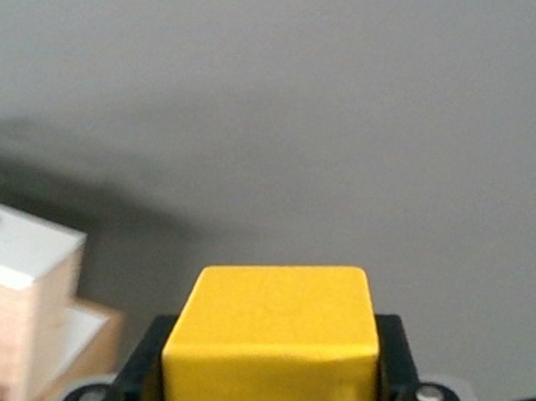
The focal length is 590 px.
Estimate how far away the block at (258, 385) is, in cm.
13.1
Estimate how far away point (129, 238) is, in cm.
63.0
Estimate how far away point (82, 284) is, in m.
0.66
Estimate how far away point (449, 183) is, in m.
0.55
